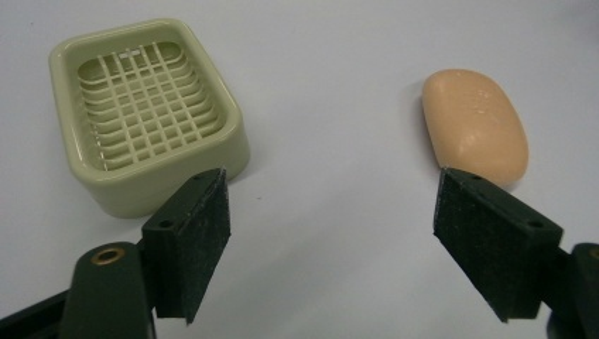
[request] The spot at column 68, row 139 is how far from the camera?
[reply] approx. 148 mm
[request] In terms of depth, which comes first from the camera: the spot at column 562, row 21 or the spot at column 406, row 225?
[reply] the spot at column 406, row 225
[request] Estimate how far from the lens the spot at column 190, row 41 is.
[reply] approx. 195 mm
[request] How far apart, point to point, are the spot at column 150, row 199 and the spot at column 406, row 225?
[reply] approx. 134 mm
